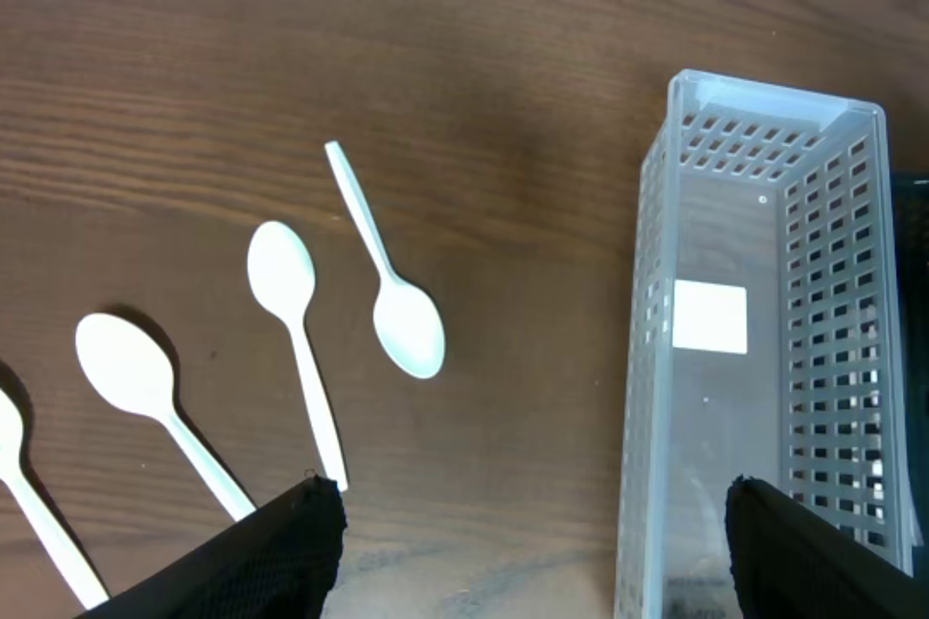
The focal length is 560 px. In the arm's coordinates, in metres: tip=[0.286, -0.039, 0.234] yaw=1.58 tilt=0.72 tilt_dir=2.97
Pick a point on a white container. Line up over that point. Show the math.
White container: pixel (768, 377)
Spot straight below the gripper: (463, 467)
Error right in the image ≈ 0.198 m
Error up in the image ≈ 0.057 m
Image right, in the arm's axes = (cos(yaw), sin(yaw)) = (cos(1.58), sin(1.58)) = (-0.009, 1.000)
Image up, in the arm's axes = (-sin(yaw), cos(yaw)) = (-1.000, -0.009)
Move = error right * image right + error up * image up = 0.198 * (-0.009, 1.000) + 0.057 * (-1.000, -0.009) = (-0.059, 0.197) m
Goal = tip + move = (0.286, -0.039) + (-0.059, 0.197) = (0.227, 0.158) m
Distance to move = sqrt((-0.059)^2 + 0.197^2) = 0.206 m
Lined up to begin with (within 0.02 m)? 0.206 >= 0.02, so no
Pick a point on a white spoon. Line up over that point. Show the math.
White spoon: pixel (277, 260)
Spot straight below the gripper: (463, 467)
Error right in the image ≈ -0.117 m
Error up in the image ≈ 0.120 m
Image right, in the arm's axes = (cos(yaw), sin(yaw)) = (cos(1.58), sin(1.58)) = (-0.009, 1.000)
Image up, in the arm's axes = (-sin(yaw), cos(yaw)) = (-1.000, -0.009)
Move = error right * image right + error up * image up = -0.117 * (-0.009, 1.000) + 0.120 * (-1.000, -0.009) = (-0.119, -0.118) m
Goal = tip + move = (0.286, -0.039) + (-0.119, -0.118) = (0.167, -0.157) m
Distance to move = sqrt((-0.119)^2 + (-0.118)^2) = 0.168 m
Lined up to begin with (within 0.02 m)? 0.168 >= 0.02, so no
